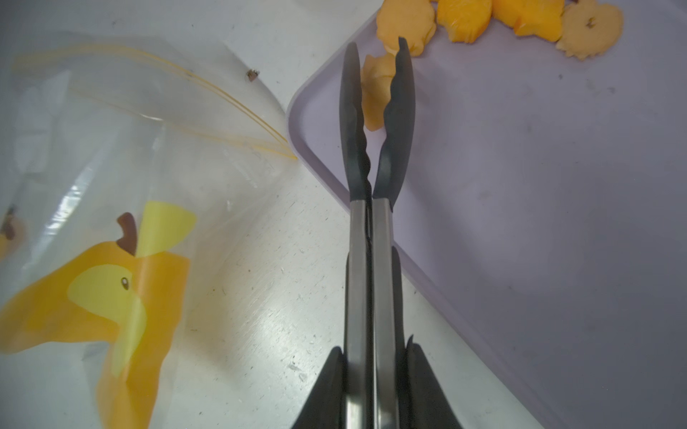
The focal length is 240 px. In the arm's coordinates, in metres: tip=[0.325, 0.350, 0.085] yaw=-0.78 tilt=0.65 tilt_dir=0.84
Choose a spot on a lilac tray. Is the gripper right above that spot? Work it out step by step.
Lilac tray: pixel (540, 212)
Where the gripper would land: (351, 356)
Offset right in the image ≈ 0.126 m
Offset up in the image ≈ 0.068 m
Image right, in the arm's axes = (cos(yaw), sin(yaw)) = (cos(-0.78), sin(-0.78)) = (0.711, -0.703)
Image up, in the arm's axes = (-sin(yaw), cos(yaw)) = (0.703, 0.711)
Move = offset right × image right + offset up × image up = 0.126 × (0.711, -0.703) + 0.068 × (0.703, 0.711) = (0.137, -0.040) m
New position = tip + move = (0.325, 0.350) + (0.137, -0.040) = (0.462, 0.310) m
Distance to move = √(0.137² + (-0.040)²) = 0.143 m
Lined up (within 0.02 m)? 0.143 ≥ 0.02, so no
